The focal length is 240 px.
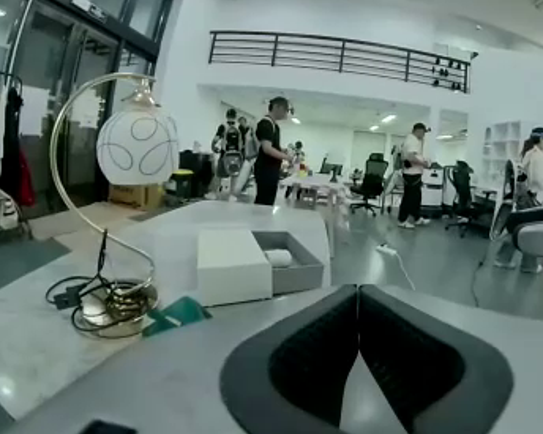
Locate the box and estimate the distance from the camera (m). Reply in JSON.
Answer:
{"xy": [299, 269], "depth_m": 0.498}

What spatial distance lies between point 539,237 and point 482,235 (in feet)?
12.964

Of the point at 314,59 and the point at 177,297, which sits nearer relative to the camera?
the point at 177,297

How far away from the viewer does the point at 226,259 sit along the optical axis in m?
0.488

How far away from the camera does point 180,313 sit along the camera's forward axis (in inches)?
13.29

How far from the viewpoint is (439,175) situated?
12.150 ft

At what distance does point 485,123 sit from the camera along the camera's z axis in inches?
114.38

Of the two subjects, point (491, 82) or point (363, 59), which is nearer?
point (491, 82)

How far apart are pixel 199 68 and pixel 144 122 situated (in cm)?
548.0

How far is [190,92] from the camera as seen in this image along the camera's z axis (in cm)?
463.6

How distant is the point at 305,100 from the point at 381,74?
183.3cm

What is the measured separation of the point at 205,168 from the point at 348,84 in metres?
3.227

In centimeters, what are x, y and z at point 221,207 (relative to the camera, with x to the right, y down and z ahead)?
(-23.6, -4.2, 118.2)

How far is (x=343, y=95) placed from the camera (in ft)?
13.777

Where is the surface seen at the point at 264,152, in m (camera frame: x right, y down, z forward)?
(-0.092, -0.673, 2.513)

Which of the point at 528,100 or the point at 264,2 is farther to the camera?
the point at 264,2

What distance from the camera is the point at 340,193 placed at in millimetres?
2076

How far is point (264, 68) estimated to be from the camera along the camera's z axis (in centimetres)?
444.7
